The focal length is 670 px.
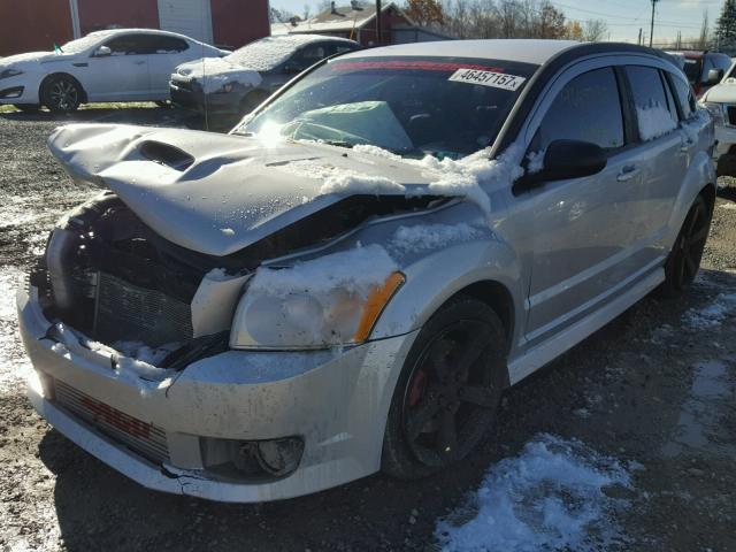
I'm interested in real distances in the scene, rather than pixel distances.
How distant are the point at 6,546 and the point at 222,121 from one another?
32.0ft

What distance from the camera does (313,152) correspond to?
10.0 ft

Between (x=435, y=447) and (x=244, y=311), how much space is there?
3.52 feet

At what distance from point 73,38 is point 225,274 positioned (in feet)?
80.8

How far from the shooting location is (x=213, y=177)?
249 centimetres

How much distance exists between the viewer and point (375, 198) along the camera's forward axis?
2.50 metres

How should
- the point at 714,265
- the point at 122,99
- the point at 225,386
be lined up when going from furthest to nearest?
1. the point at 122,99
2. the point at 714,265
3. the point at 225,386

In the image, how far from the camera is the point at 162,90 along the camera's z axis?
13.9 metres

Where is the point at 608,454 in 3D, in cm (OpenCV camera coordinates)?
(108, 80, 300)

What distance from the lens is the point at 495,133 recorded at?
3.08 meters

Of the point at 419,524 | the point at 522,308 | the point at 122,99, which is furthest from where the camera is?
the point at 122,99

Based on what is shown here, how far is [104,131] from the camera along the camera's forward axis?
3051mm

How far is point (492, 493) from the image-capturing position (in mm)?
2680

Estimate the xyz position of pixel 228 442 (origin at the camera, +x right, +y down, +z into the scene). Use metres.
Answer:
(-0.48, 0.57, 2.28)

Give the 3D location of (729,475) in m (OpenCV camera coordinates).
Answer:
(1.57, 0.87, 2.91)

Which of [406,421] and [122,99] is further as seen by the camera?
[122,99]

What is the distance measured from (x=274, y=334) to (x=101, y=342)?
0.91 m

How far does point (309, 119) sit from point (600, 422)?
2180 mm

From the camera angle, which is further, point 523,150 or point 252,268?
point 523,150

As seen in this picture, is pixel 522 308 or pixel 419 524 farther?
pixel 522 308

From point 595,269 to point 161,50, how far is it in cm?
1255

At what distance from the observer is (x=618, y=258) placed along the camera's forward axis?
3.79m

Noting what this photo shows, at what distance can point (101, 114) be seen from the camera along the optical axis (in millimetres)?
13289
